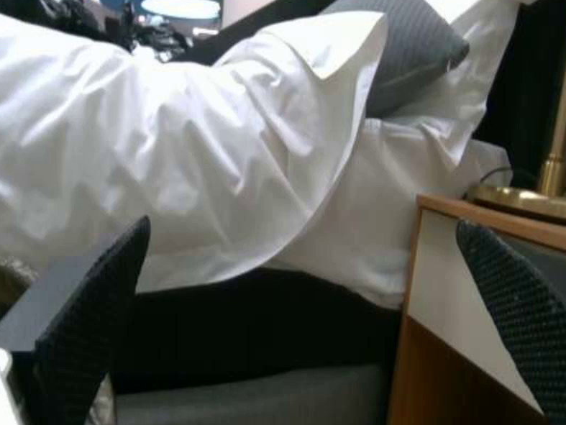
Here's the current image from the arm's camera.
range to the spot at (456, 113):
602 millimeters
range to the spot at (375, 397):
632 millimeters
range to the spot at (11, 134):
303 millimeters
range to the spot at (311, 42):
443 millimeters
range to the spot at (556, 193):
508 millimeters
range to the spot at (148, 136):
384 millimeters
